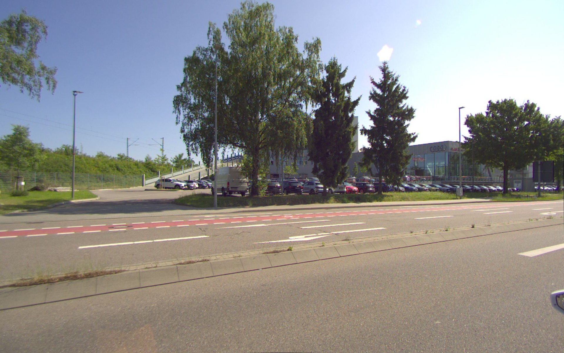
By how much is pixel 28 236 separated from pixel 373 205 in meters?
18.3

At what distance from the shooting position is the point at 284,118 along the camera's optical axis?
20.3m

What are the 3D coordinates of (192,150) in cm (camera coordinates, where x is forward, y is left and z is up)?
(2240, 710, 207)

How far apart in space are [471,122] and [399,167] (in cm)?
2300

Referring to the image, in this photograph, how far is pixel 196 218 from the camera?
12.2 m

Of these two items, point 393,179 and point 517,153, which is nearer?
point 393,179

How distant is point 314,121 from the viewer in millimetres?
23349

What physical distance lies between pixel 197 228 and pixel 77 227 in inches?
170

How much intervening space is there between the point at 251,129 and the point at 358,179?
37343 millimetres

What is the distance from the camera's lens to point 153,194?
29.2m

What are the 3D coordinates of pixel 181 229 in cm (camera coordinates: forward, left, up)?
(885, 316, -150)

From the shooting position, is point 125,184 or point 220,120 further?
point 125,184

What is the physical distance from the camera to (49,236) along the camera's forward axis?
26.1 feet

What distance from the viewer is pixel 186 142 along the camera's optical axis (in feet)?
74.3

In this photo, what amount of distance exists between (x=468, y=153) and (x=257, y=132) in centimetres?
3918

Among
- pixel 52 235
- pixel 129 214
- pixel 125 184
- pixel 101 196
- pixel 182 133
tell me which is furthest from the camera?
pixel 125 184

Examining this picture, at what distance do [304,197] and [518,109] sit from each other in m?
41.6

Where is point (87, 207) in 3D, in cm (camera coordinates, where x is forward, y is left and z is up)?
(1646, 1118, -159)

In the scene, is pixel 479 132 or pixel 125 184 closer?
pixel 479 132

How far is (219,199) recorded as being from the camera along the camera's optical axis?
20.1m

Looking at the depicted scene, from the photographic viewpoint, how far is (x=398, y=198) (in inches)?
1102

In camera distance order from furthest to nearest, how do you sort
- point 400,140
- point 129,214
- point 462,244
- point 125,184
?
1. point 125,184
2. point 400,140
3. point 129,214
4. point 462,244

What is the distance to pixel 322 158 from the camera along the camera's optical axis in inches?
977
